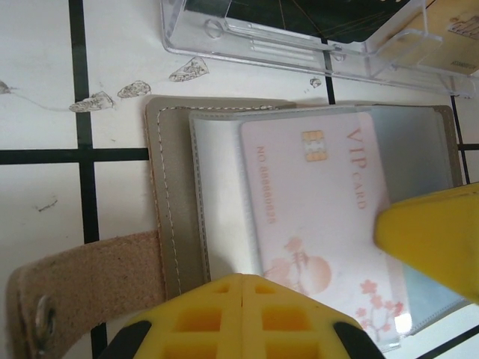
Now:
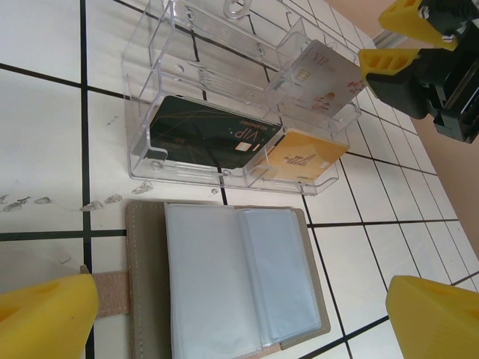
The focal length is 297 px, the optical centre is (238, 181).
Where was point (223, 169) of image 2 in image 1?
[331, 42]
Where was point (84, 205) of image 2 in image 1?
[79, 100]
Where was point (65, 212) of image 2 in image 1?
[40, 113]
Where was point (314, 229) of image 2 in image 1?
[464, 152]
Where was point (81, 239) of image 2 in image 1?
[75, 166]
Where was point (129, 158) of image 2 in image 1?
[160, 11]
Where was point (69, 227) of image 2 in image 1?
[49, 143]
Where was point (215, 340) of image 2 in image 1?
hidden
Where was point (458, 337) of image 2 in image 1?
on the gripper
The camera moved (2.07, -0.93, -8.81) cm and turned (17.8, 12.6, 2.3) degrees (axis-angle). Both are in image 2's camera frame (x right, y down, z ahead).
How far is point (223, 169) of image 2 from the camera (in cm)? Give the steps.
Match in image 1: (331, 42)
Lens distortion: small
With the camera's turn undone = (331, 42) rotated by (-17.8, -12.6, -2.3) degrees = (254, 145)
Shift in x = 254 − 223 = 31 px
Pixels from centre = 254 − 238 = 16 px
Depth = (focal length × move right − pixels from centre × move ahead) / shift = (297 × 2.07 − 16 × (-8.81)) / 31 = (614.79 − (-140.96)) / 31 = 755.75 / 31 = 24.4 cm
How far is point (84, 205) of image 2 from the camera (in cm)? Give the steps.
Match in image 1: (79, 100)
Lens distortion: small
With the camera's turn undone = (79, 100) rotated by (-17.8, -12.6, -2.3) degrees = (-12, 198)
Shift in x = -12 − 84 = -96 px
Pixels from centre = -12 − 238 = -250 px
Depth = (focal length × move right − pixels from centre × move ahead) / shift = (297 × 2.07 − (-250) × (-8.81)) / (-96) = (614.79 − 2202.5) / (-96) = -1587.71 / (-96) = 16.5 cm
